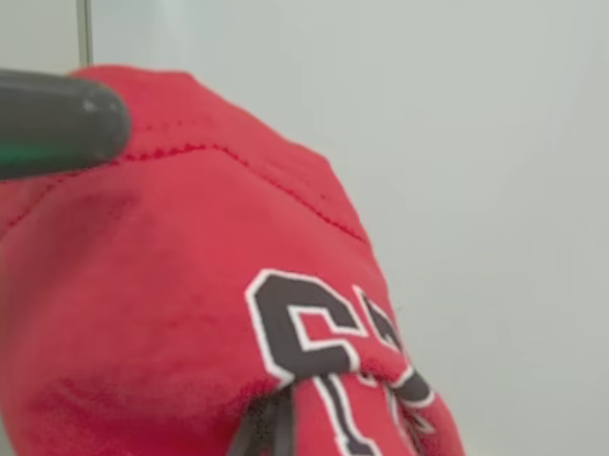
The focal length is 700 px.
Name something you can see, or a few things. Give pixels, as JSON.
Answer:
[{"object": "jersey", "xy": [157, 361]}]

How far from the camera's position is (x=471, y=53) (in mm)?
539

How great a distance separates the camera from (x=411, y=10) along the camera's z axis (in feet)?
1.86

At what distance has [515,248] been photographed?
53.7 cm

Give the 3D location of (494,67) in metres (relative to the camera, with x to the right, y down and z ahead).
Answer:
(0.137, -0.114, 0.527)

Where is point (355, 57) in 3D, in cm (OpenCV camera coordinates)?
(4.2, -13.9, 61.0)

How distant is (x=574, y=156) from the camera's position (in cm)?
49.6

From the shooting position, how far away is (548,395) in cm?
53.6

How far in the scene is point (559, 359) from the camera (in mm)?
525

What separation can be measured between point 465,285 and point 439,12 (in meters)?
0.21

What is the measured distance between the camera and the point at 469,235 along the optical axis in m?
0.56

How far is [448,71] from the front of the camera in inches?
21.80
